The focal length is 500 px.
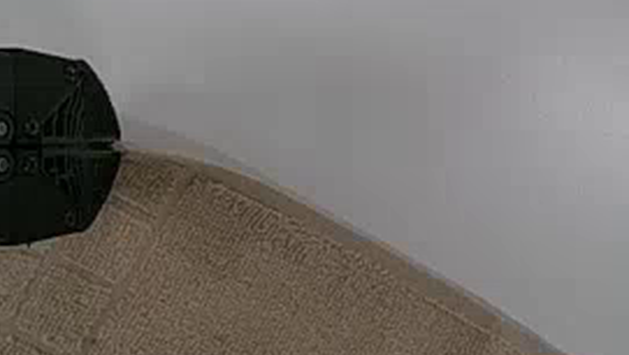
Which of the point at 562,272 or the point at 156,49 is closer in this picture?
the point at 156,49

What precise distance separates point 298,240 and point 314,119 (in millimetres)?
54

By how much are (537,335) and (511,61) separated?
0.130 metres

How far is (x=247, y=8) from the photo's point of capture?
223 mm

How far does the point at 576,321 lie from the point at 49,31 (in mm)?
270

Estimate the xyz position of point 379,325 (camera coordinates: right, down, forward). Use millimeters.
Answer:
(28, 65, 226)

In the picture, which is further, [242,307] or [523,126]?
[523,126]

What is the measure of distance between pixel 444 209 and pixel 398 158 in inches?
1.25

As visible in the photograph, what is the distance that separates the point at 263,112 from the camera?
22.0cm

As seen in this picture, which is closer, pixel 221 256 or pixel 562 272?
pixel 221 256

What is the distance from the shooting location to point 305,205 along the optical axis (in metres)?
0.220

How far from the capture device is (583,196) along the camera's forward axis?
252 mm

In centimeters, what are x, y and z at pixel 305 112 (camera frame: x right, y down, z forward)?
(-0.4, -2.9, 22.4)

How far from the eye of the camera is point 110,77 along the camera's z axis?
0.207 meters

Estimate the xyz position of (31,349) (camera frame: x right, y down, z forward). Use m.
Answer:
(-0.114, 0.069, 0.199)

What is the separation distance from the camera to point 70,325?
0.204m

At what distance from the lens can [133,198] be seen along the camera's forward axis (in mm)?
212

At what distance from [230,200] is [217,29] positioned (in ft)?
0.252

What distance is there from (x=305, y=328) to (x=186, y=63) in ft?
0.415

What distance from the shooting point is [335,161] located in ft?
0.739

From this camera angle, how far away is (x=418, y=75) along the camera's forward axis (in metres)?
0.239
